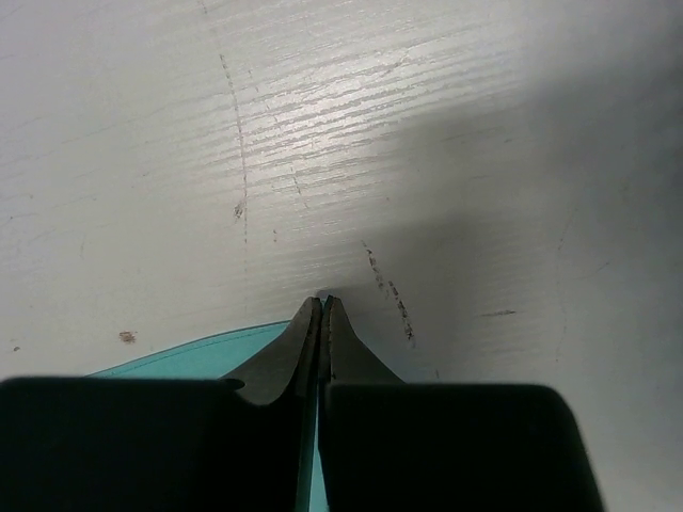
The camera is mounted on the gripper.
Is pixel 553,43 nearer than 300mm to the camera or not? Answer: Yep.
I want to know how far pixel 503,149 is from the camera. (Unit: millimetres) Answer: Somewhere near 127mm.
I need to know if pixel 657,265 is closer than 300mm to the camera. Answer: Yep.
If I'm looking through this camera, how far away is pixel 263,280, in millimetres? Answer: Depth: 151mm.
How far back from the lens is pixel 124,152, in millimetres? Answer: Depth: 146mm.
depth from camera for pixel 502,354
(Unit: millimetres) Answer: About 145mm.
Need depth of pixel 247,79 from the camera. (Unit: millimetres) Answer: Close to 133mm.
